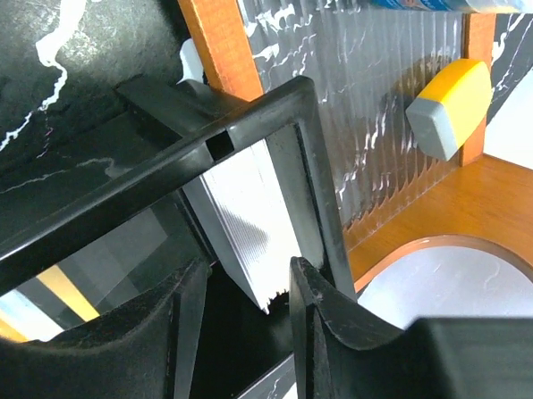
- If I poke the black open-topped box at pixel (153, 170) on its left side, will it slide toward the centre of the photo?
- Yes
- Is the black open-topped box at pixel (153, 170)'s pixel x-coordinate less than half the image width?
- Yes
- To keep clear of the yellow-white eraser at pixel (444, 105), which way should the gripper head, right or left, from the camera's view?
- Left
